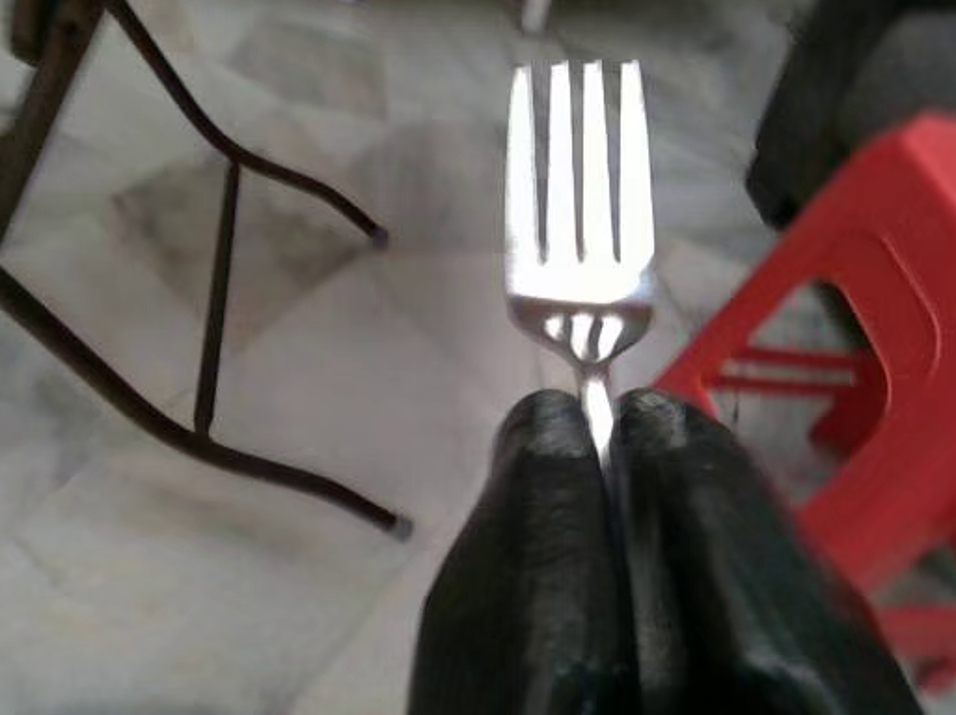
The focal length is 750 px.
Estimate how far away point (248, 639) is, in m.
0.711
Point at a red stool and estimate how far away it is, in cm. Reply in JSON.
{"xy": [902, 367], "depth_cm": 54.4}
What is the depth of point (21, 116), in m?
0.536
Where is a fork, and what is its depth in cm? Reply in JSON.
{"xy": [591, 200], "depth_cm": 12.2}
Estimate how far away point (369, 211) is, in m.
1.037
